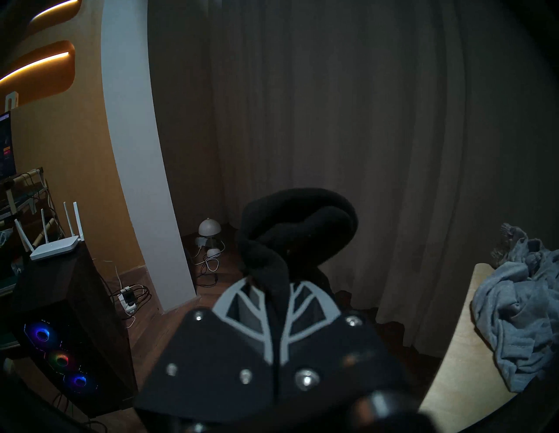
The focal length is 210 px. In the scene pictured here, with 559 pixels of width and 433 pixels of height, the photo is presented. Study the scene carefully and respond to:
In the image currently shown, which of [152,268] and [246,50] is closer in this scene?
[152,268]

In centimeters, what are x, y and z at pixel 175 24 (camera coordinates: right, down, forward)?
(-81.6, -155.4, 141.4)

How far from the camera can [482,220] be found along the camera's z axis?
592mm

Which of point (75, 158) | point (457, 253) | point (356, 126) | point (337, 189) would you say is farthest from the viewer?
point (75, 158)

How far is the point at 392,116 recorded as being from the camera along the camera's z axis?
0.75m

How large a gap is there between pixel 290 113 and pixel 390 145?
0.58m

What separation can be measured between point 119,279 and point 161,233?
0.69 meters

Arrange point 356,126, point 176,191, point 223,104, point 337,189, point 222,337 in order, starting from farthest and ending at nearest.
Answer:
point 176,191 → point 223,104 → point 337,189 → point 356,126 → point 222,337

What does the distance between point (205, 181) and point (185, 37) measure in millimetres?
1248

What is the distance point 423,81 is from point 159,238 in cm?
131.2

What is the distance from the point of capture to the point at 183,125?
1.72 m

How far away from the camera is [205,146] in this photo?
1895 mm

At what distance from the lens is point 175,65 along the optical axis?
152.9 cm

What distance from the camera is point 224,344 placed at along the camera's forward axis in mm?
65

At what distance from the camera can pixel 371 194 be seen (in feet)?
2.98

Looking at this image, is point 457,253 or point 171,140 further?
point 171,140

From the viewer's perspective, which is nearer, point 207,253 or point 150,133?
point 150,133

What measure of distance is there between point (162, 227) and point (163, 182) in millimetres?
233

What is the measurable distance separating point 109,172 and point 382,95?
5.320ft

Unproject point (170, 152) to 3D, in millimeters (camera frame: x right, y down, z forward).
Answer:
(-891, -532, 1723)

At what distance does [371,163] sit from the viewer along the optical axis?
0.87 meters

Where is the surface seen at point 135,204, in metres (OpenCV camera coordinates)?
(-0.660, -0.053, 0.941)

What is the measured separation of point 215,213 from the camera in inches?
85.40
